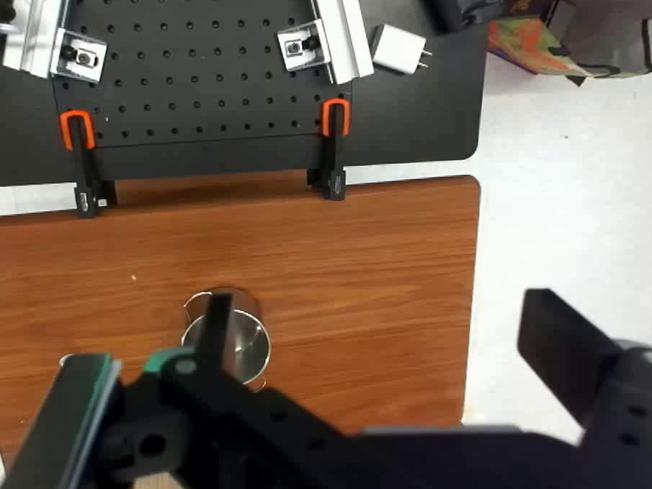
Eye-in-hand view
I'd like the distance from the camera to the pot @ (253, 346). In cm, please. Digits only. 58.1
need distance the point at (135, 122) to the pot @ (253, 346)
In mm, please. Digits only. 269
